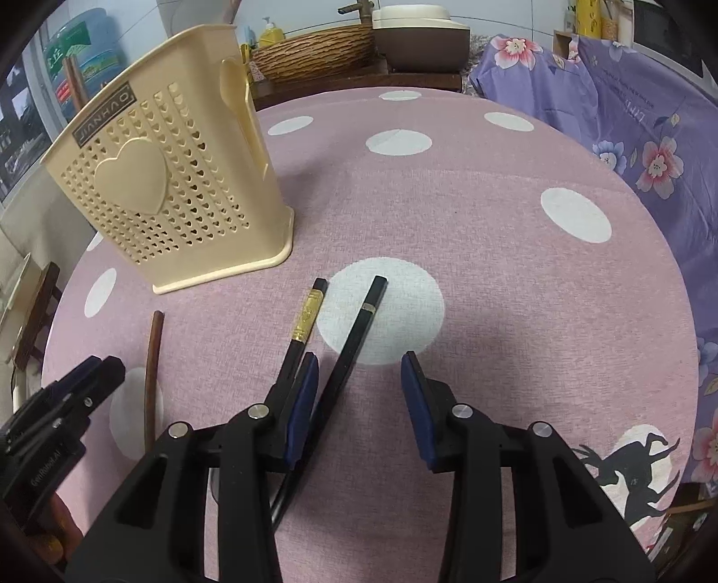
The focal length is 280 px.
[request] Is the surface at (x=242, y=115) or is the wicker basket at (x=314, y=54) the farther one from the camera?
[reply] The wicker basket at (x=314, y=54).
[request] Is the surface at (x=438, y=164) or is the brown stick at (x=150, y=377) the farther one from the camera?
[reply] The surface at (x=438, y=164).
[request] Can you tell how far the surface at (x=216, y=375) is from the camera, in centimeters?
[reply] 14.0 centimeters.
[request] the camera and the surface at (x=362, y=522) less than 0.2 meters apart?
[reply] Yes.
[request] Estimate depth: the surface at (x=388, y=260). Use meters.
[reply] 0.169 meters.
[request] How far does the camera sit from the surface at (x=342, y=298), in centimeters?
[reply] 15.8 centimeters.
